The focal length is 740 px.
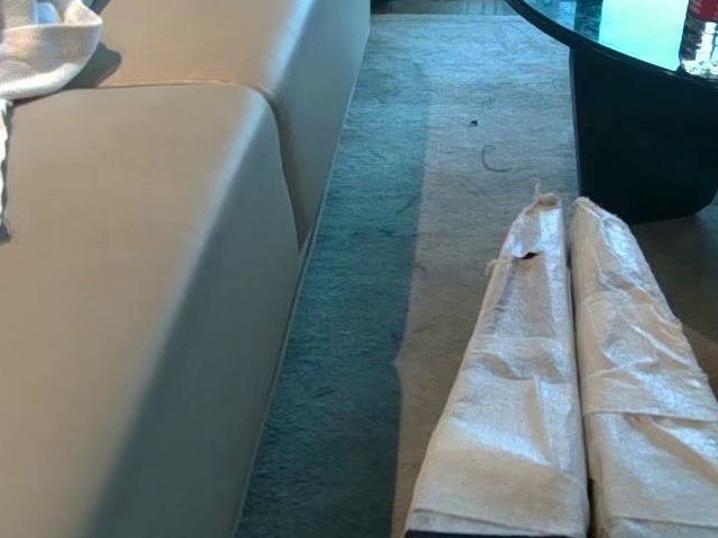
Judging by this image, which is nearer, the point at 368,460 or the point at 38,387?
the point at 38,387

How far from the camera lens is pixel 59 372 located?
0.500 m

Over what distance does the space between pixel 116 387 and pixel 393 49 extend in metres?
1.489

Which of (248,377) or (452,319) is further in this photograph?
(452,319)

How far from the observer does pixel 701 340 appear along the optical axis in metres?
1.010

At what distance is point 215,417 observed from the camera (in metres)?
0.622

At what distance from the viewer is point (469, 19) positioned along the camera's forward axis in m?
1.942

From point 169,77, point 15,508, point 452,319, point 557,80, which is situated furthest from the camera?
point 557,80

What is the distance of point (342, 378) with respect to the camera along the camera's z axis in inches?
41.09

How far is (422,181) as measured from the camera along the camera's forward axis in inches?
54.37

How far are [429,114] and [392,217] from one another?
14.55 inches

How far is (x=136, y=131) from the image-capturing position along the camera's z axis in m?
0.732

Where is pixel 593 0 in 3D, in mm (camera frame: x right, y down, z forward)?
(292, -338, 887)

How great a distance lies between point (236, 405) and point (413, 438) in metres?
0.342

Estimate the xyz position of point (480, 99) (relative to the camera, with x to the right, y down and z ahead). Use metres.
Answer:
(0.266, -0.370, 1.599)

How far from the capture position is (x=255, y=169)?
2.414 ft

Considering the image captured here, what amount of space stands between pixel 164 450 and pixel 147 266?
13.7cm

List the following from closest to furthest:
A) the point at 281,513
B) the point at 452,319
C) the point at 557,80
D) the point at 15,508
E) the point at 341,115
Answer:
the point at 15,508, the point at 281,513, the point at 452,319, the point at 341,115, the point at 557,80

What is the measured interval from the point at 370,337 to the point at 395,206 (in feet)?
1.045

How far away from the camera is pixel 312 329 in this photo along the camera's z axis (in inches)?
43.98

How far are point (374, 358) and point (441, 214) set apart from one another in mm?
344

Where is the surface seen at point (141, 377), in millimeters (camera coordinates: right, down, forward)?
(-137, 71, 509)

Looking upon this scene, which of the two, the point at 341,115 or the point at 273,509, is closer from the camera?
the point at 273,509
